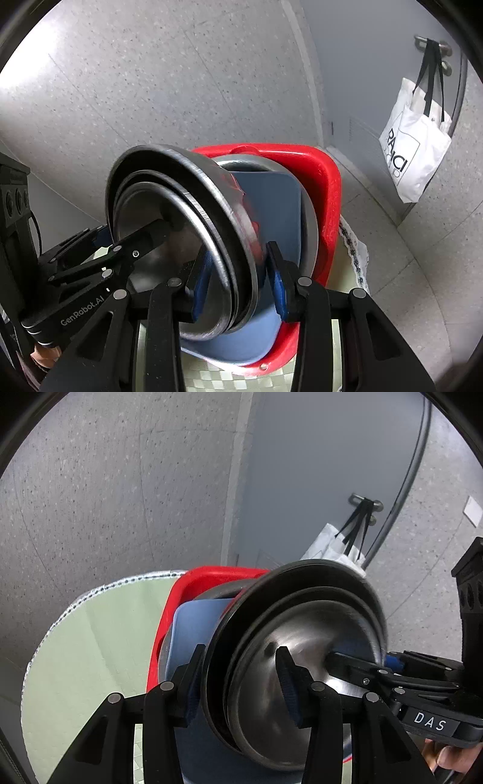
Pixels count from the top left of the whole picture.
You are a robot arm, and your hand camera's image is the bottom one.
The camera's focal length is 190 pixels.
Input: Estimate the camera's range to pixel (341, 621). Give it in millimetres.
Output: 139
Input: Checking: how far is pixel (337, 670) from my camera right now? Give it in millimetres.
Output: 134
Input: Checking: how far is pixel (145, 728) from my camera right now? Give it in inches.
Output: 2.0
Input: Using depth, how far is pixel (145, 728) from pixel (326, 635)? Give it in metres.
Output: 0.141
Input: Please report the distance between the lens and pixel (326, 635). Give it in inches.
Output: 5.6
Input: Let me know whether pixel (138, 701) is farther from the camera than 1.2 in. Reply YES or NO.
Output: YES
